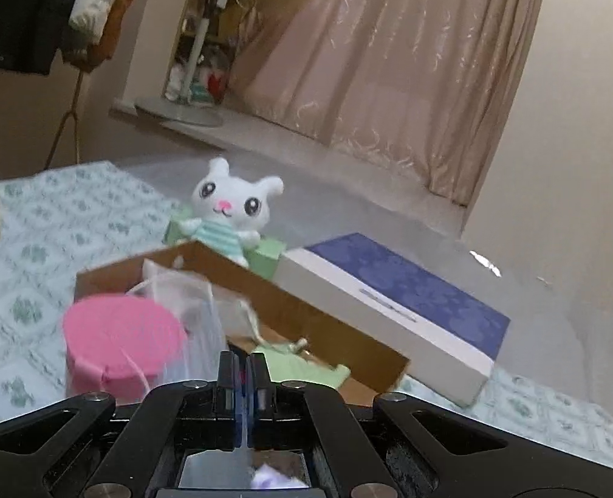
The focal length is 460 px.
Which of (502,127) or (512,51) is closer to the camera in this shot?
(502,127)

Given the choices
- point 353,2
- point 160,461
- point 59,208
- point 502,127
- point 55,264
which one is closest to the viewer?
point 160,461

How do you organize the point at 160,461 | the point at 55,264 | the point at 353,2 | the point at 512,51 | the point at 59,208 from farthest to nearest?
the point at 353,2, the point at 512,51, the point at 59,208, the point at 55,264, the point at 160,461

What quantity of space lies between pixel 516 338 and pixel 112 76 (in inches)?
70.12

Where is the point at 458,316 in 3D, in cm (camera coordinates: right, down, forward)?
(24.8, 10.7, 70.3)

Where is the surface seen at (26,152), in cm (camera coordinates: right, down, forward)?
(-108.5, -38.6, 150.8)

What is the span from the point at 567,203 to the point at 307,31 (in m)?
1.56

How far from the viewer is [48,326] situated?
17.52 inches

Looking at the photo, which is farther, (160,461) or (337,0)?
(337,0)

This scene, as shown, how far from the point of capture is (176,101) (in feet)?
6.02

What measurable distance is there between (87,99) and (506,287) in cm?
168.8

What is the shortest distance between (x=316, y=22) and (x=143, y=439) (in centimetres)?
239.1

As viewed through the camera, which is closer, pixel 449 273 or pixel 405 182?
pixel 449 273

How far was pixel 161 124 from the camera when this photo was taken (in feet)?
5.58

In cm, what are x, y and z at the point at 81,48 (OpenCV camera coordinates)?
(-63.8, -59.6, 111.7)

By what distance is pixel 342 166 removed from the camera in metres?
1.91

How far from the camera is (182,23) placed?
73.43 inches

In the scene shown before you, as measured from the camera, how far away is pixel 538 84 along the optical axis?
3.960 ft

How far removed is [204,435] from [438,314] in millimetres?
638

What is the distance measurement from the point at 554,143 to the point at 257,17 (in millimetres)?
1668

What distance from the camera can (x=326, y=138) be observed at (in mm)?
2254

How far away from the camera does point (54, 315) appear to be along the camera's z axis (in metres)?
0.46

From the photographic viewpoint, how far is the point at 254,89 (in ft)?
7.65
